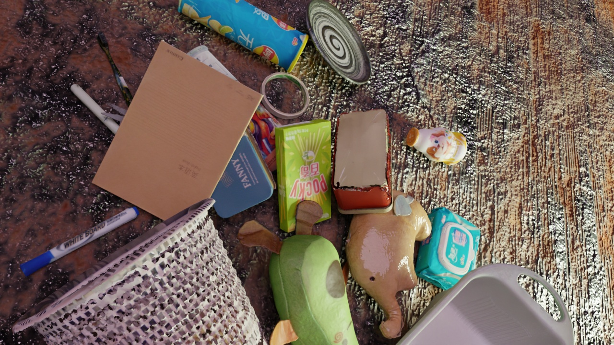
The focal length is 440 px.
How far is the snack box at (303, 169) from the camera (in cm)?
64.9
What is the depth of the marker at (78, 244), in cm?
55.5
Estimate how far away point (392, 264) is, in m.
0.632
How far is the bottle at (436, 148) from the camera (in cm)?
81.2
